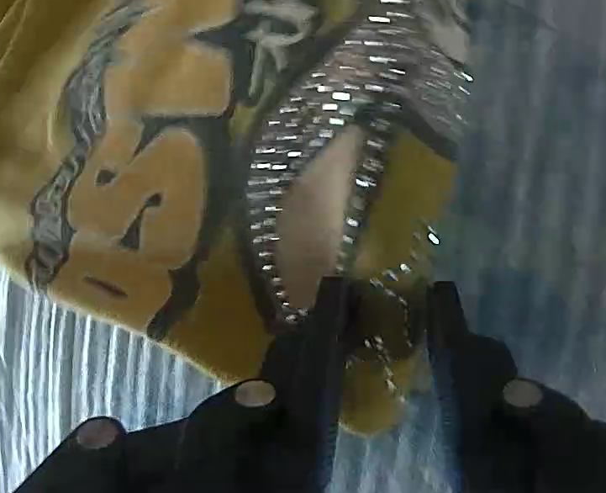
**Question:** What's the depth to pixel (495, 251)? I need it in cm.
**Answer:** 12 cm

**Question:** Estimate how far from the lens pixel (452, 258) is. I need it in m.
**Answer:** 0.13 m

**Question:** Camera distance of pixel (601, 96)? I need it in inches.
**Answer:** 4 in

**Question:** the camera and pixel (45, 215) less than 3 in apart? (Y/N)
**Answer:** N

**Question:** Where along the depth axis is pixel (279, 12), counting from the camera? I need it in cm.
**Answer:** 12 cm

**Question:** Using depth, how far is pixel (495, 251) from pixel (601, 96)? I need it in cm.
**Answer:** 5 cm

